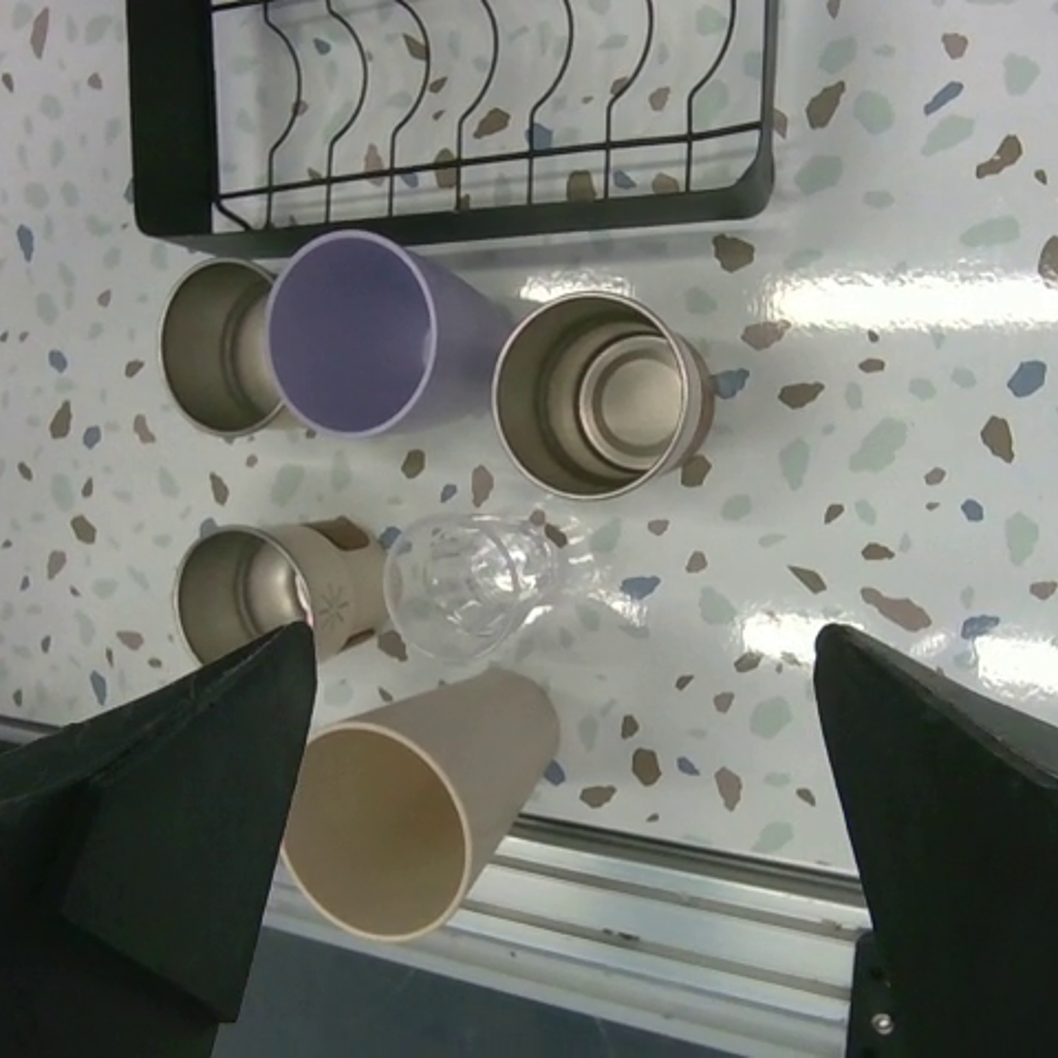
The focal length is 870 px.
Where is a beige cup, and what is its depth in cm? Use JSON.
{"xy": [408, 794], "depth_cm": 39.3}
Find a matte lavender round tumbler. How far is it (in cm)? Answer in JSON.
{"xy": [384, 342], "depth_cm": 39.4}
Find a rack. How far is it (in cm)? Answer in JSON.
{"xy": [413, 122], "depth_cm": 42.3}
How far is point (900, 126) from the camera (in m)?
0.353
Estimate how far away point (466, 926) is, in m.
0.465
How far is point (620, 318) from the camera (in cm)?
36.0
